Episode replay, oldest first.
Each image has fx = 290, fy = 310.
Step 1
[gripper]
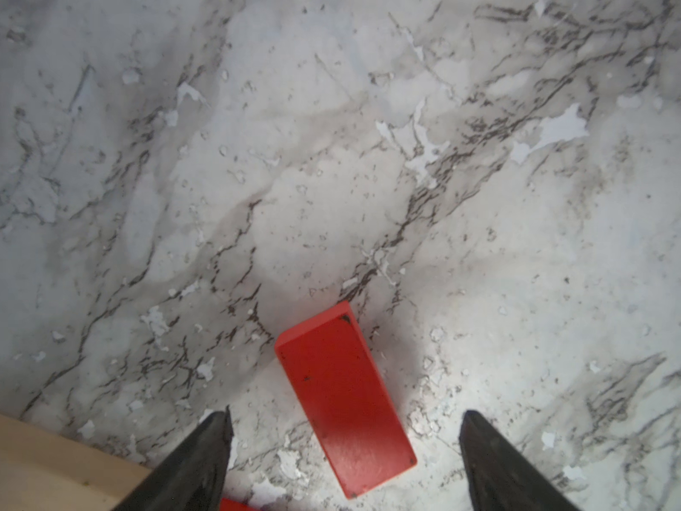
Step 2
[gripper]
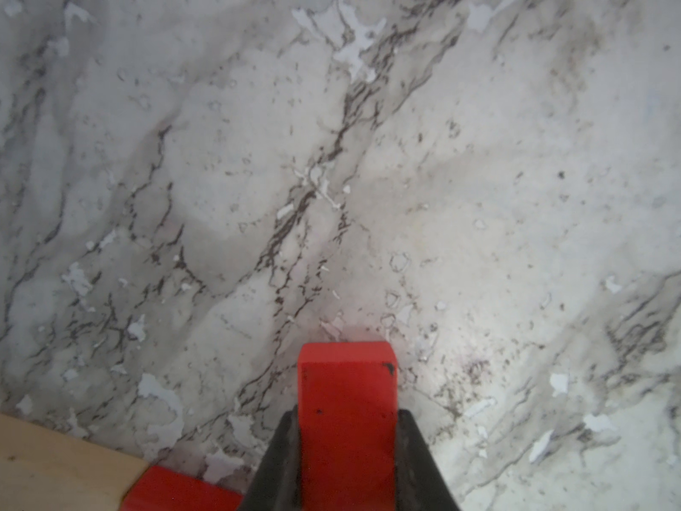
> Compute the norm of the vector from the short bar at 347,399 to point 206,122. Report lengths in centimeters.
9.1 centimeters
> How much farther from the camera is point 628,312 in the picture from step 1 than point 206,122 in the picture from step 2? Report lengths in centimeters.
3.0 centimeters
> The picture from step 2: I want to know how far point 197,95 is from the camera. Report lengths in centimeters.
9.2 centimeters
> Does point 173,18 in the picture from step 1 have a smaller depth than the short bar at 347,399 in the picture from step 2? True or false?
false
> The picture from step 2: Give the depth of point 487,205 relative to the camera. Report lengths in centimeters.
9.3 centimeters
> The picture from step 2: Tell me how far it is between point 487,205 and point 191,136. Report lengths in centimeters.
9.8 centimeters
